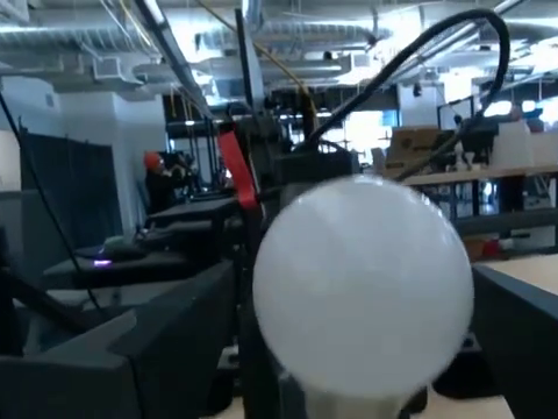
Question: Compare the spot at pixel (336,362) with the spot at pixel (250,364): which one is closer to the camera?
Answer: the spot at pixel (336,362)

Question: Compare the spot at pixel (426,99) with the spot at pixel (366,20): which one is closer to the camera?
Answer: the spot at pixel (366,20)

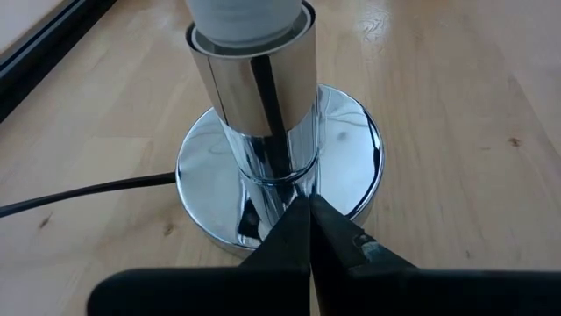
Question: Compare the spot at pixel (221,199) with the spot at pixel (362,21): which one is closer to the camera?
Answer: the spot at pixel (221,199)

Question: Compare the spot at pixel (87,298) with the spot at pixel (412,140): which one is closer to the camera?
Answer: the spot at pixel (87,298)

